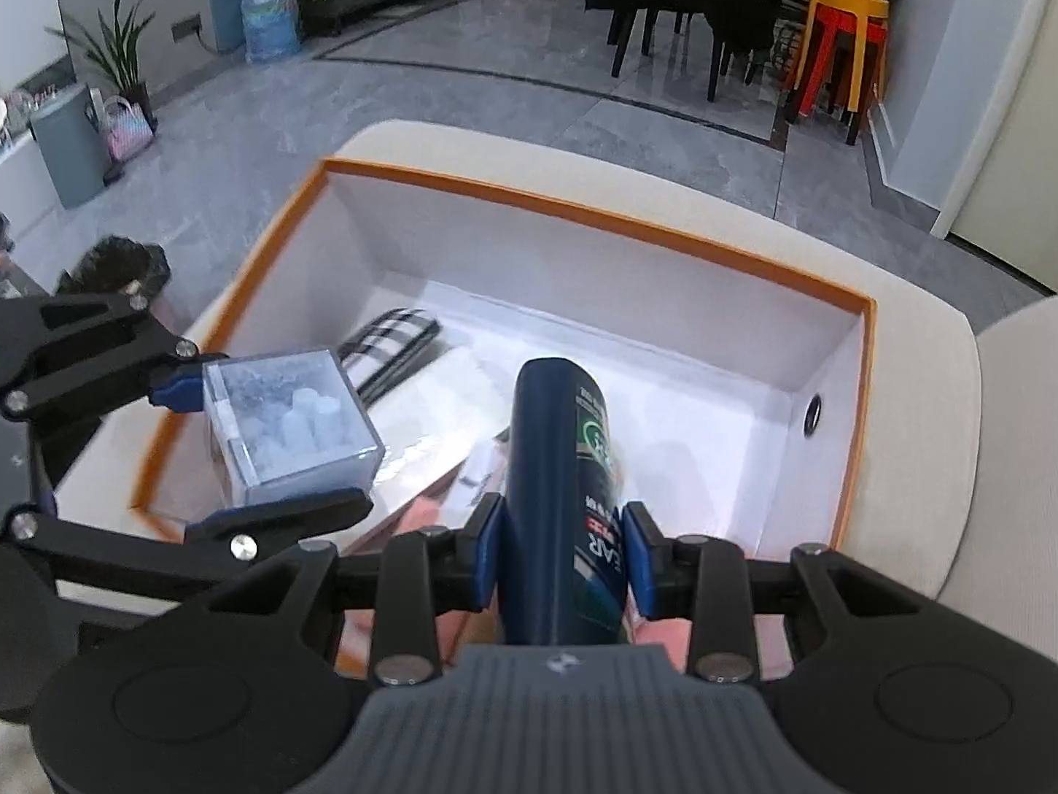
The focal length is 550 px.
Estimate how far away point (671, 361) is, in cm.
32.1
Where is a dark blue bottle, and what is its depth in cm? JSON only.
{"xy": [560, 557], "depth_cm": 11.1}
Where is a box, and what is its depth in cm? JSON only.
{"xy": [289, 425], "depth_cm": 15.9}
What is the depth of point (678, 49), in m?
2.181
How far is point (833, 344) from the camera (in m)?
0.258
